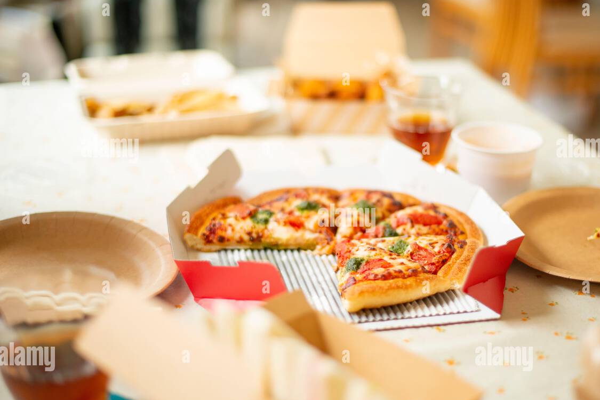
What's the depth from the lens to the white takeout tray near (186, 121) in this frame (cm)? 103.6 cm
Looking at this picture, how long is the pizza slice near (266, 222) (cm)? 11.9 cm
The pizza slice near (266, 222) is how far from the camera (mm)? 831 mm
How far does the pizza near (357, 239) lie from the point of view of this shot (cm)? 82.4 cm
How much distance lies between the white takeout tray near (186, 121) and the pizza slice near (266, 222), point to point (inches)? 10.0 in
